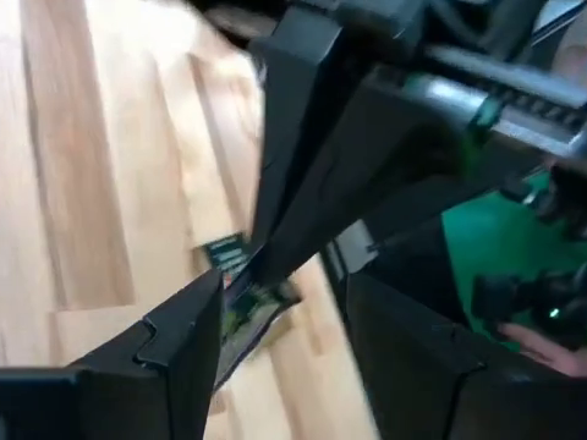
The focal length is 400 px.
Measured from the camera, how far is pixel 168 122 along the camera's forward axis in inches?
11.10

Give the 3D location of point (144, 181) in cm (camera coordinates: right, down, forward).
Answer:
(-9.3, -2.4, 24.1)

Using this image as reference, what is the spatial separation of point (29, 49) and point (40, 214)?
0.355ft

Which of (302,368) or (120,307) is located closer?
(120,307)

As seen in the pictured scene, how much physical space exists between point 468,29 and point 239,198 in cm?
21.4

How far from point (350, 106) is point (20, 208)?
0.161 m

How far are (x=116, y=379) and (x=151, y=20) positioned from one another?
351mm

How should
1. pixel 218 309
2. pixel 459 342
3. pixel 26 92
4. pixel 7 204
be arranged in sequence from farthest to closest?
pixel 26 92, pixel 7 204, pixel 218 309, pixel 459 342

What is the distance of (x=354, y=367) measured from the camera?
32.0 cm

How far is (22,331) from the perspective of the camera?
0.510ft

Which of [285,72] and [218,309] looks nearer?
[218,309]

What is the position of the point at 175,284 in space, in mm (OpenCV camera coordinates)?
(-69, 37, 225)

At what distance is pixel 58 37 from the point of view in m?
0.238

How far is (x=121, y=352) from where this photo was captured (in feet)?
0.194

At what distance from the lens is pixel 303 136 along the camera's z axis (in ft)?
0.392

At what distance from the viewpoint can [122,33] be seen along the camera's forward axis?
28.6 cm

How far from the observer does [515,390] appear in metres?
0.051
